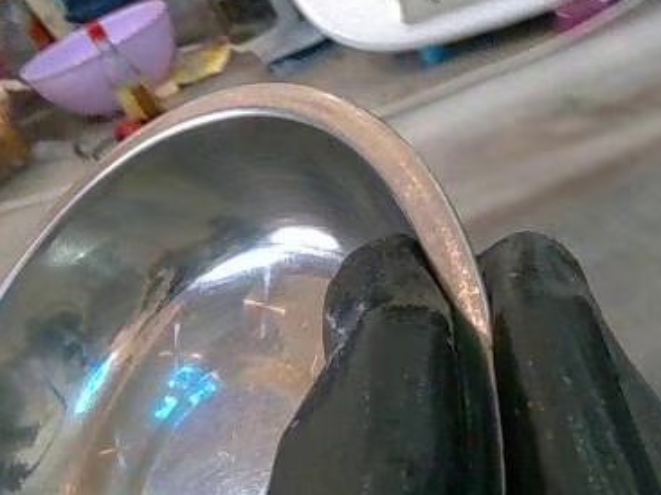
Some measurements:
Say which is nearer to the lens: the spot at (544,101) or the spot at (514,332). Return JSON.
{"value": "spot at (514,332)"}
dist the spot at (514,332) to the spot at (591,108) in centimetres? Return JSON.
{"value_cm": 29.3}
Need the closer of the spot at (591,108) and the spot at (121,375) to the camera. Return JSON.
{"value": "spot at (121,375)"}
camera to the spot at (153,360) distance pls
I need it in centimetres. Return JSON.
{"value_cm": 17.9}
